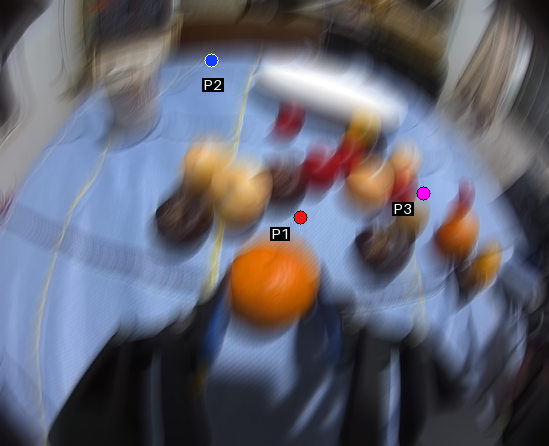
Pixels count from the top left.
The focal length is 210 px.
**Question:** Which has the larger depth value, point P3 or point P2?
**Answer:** Point P2.

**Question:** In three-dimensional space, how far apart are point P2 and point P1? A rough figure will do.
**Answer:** 0.51 meters.

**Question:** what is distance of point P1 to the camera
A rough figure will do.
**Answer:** 0.16 meters.

